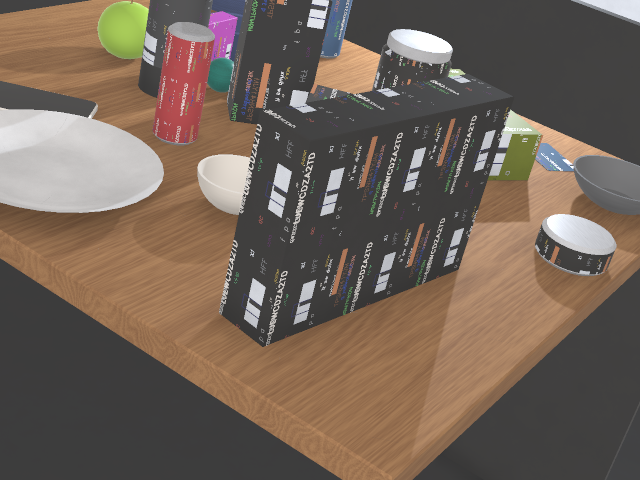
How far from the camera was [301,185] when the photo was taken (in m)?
0.848

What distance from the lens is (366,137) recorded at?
881 millimetres

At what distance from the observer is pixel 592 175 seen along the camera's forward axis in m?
1.400

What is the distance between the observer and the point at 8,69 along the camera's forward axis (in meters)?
1.326

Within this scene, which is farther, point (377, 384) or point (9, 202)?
point (9, 202)

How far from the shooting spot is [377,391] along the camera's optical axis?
90.3cm

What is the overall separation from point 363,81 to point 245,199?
0.715 meters

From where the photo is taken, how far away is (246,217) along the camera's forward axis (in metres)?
0.899

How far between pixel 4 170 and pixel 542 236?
581mm

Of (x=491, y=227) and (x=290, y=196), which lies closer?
(x=290, y=196)

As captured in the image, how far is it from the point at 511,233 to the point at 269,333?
0.417 m

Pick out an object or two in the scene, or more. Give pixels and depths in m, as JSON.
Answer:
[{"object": "card", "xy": [552, 159], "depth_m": 1.458}, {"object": "ball", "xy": [220, 74], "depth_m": 1.381}]

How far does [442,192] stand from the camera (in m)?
1.017

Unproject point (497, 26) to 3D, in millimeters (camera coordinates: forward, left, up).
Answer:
(1750, -291, 350)

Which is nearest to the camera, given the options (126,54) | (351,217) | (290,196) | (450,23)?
(290,196)

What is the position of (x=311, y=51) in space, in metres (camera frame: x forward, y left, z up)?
(1.304, 0.010, 0.231)

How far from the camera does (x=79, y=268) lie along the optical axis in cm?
96.8

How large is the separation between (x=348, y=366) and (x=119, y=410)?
1144 mm
